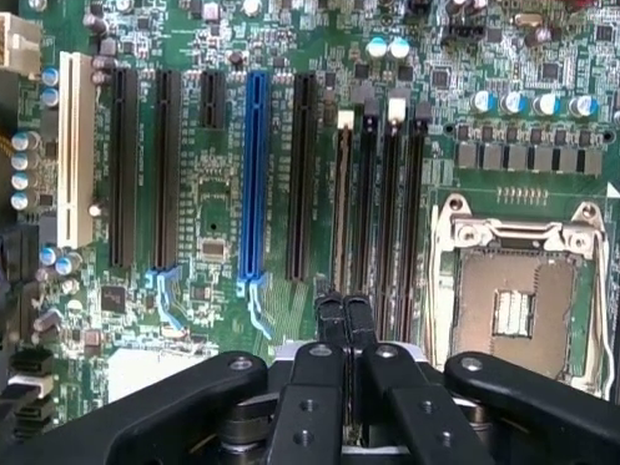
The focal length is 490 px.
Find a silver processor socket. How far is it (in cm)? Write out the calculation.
Position in the image: (517, 297)
Opposite edges: (429, 289), (607, 299)
Size in the image = √((607 − 429)² + (299 − 289)²) = 178 px
True size ≈ 7.4 cm
Depth = focal length × true size / size in the image = 490 × 7.4 / 178 = 20.4 cm
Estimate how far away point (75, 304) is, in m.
0.234
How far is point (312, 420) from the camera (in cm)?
8.0
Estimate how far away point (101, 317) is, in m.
0.233
